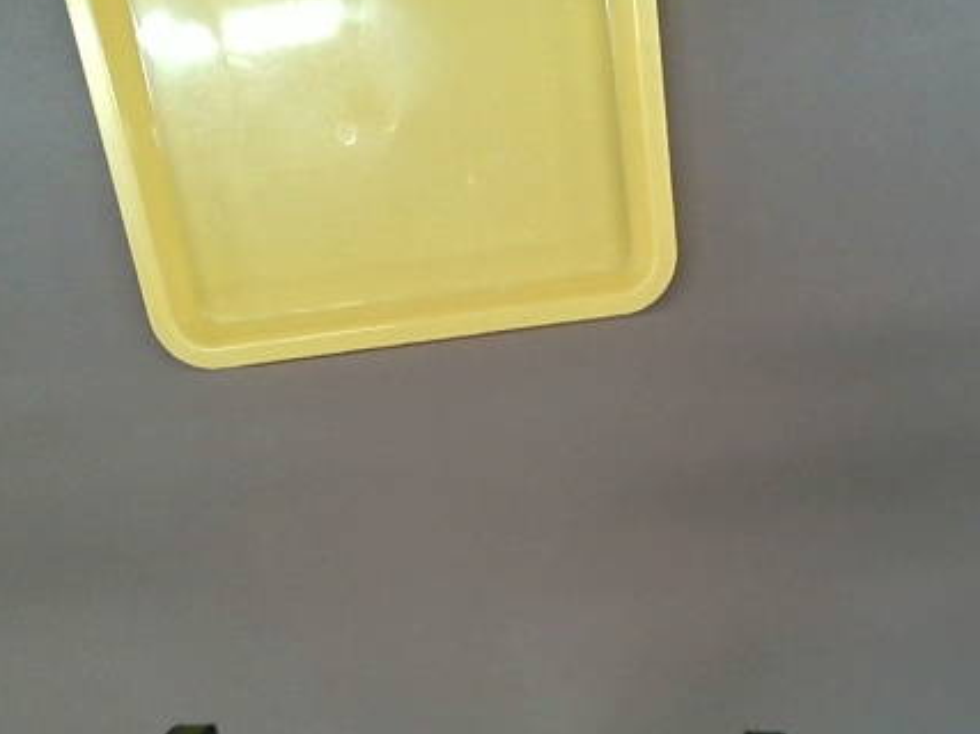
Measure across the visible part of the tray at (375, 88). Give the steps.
Actual size ≈ 33.2 cm
Opposite edges: (105, 145), (660, 71)
Size in pixels = sqrt((660 - 105)^2 + (145 - 71)^2) = 560 px
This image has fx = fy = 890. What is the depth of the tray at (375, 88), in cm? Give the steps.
Distance from the camera = focal length * actual size / size in pixels = 890 * 33.2 / 560 = 52.8 cm
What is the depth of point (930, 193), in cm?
57.6
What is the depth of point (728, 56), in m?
0.547
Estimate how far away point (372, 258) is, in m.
0.577
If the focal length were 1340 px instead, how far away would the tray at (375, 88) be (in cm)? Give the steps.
Distance from the camera = focal length * actual size / size in pixels = 1340 * 33.2 / 560 = 79.4 cm
